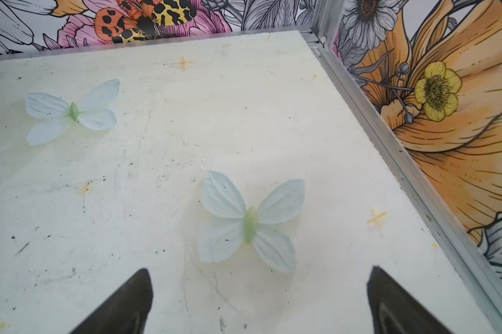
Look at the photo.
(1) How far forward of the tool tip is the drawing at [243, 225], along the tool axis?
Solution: 10.3 centimeters.
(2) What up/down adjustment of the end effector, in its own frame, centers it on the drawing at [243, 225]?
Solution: 7.2 centimeters down.
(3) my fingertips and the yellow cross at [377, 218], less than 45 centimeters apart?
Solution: Yes.
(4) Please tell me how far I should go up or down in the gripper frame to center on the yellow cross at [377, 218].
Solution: 7.5 centimeters down.
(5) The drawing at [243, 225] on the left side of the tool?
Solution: Yes.
